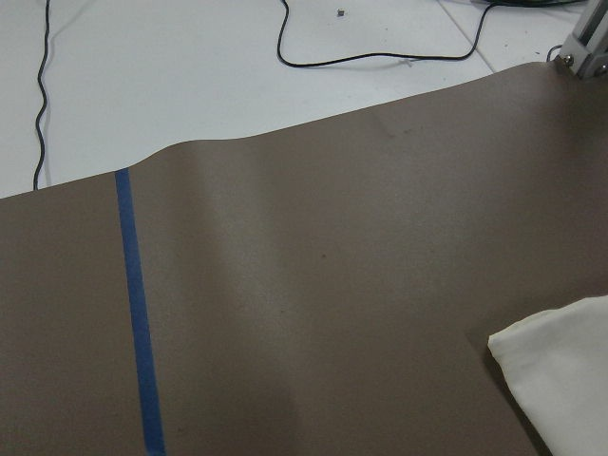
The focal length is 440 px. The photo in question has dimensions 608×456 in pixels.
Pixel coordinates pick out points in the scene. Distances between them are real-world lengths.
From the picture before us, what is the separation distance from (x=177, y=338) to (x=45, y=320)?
0.09m

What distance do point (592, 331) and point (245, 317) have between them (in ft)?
0.67

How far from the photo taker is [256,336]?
0.861 feet

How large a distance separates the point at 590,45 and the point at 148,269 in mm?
365

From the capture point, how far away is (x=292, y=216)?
0.30 m

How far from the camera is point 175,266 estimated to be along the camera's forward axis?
11.33 inches

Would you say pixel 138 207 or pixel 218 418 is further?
pixel 138 207

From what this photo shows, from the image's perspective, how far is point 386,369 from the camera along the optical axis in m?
0.25

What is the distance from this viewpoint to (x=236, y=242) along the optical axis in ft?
0.97

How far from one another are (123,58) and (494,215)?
487 millimetres

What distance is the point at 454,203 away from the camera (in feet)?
1.01

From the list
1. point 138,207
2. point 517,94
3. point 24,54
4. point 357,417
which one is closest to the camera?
point 357,417

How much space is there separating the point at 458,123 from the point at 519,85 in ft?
0.23

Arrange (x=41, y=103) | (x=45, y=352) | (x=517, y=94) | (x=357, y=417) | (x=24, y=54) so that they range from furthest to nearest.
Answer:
(x=24, y=54) → (x=41, y=103) → (x=517, y=94) → (x=45, y=352) → (x=357, y=417)

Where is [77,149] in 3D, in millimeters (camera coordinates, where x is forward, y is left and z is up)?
(482, 248, 88)

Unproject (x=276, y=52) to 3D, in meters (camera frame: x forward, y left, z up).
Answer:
(0.557, 0.035, 0.224)

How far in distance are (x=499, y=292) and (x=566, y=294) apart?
4.1cm

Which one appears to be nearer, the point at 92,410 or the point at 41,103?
the point at 92,410

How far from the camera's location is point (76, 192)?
0.32m

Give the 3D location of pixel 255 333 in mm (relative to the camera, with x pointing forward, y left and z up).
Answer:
(263, 29, -62)

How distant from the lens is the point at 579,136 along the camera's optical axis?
334 millimetres

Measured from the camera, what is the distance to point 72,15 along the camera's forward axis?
60.7cm

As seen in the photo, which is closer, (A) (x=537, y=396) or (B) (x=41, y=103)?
(A) (x=537, y=396)
